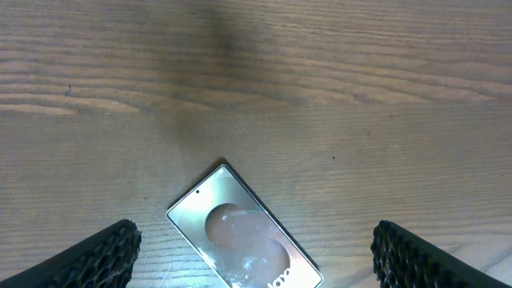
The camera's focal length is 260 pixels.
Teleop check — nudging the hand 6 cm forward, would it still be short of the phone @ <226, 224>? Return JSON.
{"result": true}

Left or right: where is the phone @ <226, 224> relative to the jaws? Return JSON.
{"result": "left"}

